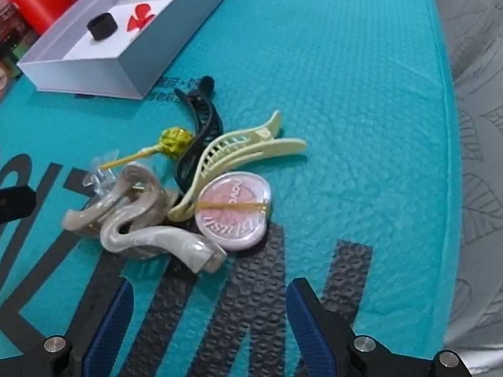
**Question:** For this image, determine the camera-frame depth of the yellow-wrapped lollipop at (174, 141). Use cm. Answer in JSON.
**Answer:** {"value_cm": 22.5}

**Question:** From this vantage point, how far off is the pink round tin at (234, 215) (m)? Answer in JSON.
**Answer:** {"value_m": 0.197}

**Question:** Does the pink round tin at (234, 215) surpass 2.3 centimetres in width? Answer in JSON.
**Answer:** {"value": true}

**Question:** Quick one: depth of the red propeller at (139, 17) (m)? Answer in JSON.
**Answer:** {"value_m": 0.323}

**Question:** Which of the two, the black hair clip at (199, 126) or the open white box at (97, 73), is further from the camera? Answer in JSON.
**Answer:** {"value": "open white box"}

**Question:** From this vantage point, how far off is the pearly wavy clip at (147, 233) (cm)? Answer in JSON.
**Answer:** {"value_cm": 18.2}

